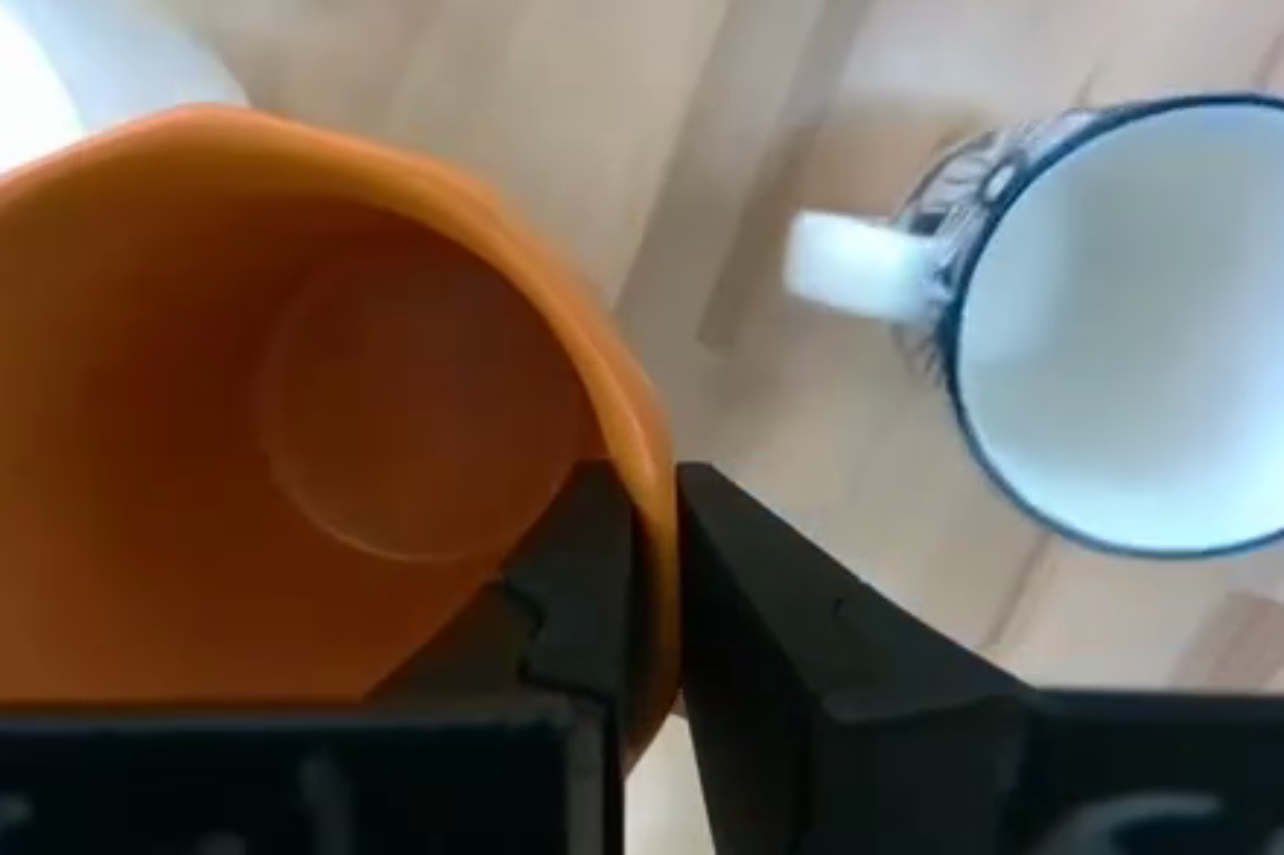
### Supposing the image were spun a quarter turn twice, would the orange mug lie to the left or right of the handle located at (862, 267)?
Right.

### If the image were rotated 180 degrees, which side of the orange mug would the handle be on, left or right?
Left.

